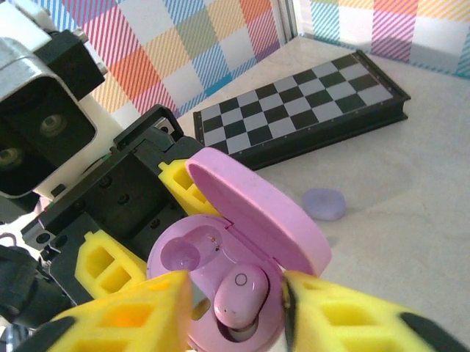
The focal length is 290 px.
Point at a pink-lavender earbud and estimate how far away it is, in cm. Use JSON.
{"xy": [242, 292], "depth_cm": 9.3}
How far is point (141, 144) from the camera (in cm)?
14.3
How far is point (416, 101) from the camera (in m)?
0.49
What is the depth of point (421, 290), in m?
0.32
